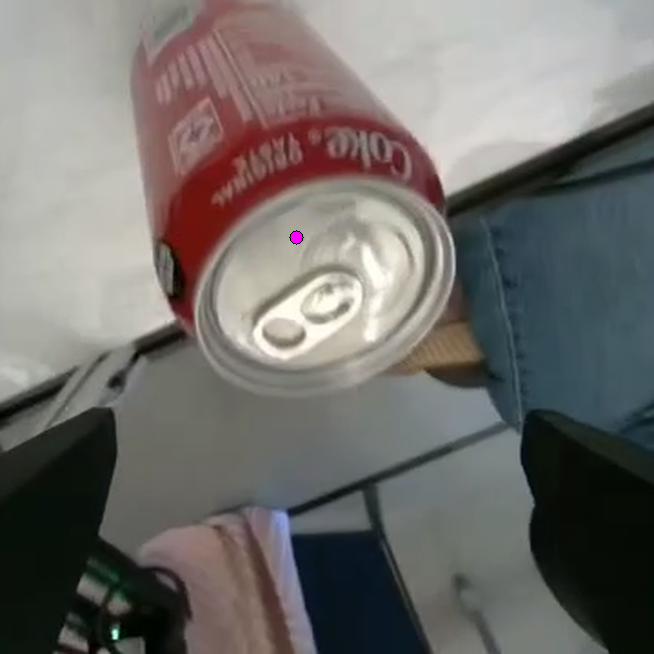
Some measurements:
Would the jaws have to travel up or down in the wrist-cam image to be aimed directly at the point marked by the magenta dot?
Up.

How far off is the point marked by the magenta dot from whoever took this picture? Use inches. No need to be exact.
4 inches.

